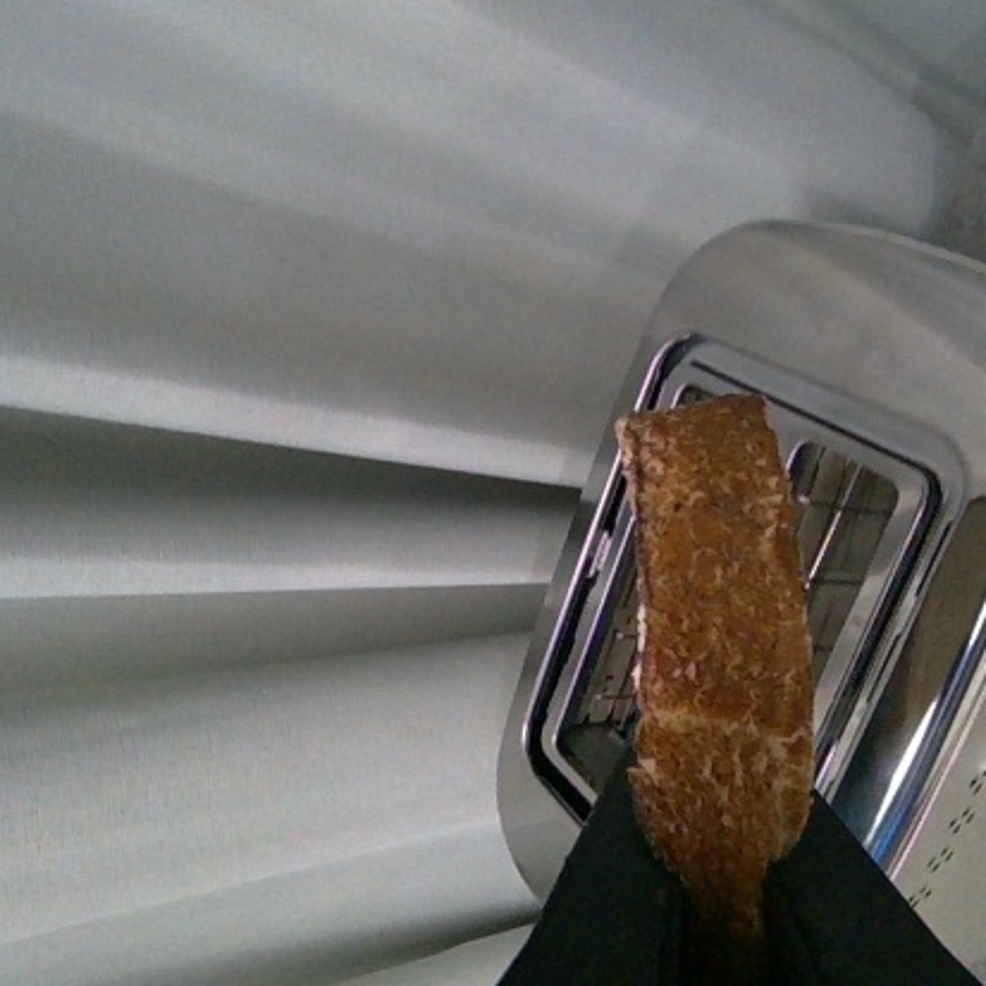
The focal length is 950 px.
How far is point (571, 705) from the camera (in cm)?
34.2
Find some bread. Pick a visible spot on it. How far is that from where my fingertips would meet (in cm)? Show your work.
Where the fingertips would meet: pixel (663, 723), depth ≈ 10.0 cm
Bread: pixel (722, 772), depth ≈ 7.6 cm
Ahead = object depth - fingertip depth = 7.6 - 10.0 = -2.4 cm
Right of the fingertips ≈ 0.3 cm
Down from the fingertips ≈ -0.2 cm
Total distance = √(ahead² + right² + down²) = √((-2.4)² + 0.3² + (-0.2)²) = 2.4 cm
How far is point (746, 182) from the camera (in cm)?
39.9
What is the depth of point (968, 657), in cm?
22.8
